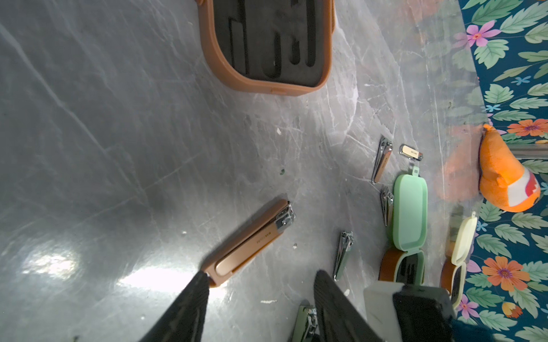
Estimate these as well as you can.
Query: If this photo were mirrored by mistake, on which side of the lid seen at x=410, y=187 would the brown-handled clipper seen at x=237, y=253 appear, left or right?
Result: right
Query: Trading the positions of the brown-handled clipper and the lid, which of them, the lid or the brown-handled clipper, moves to the left?
Result: the lid
Query: Flicking between left and right images of a stereo camera here, which would appear to jump less: the brown-handled clipper or the lid?
Result: the lid
Query: After rotating the image 180 degrees, would the lid be shown higher than the brown-handled clipper?
Result: no
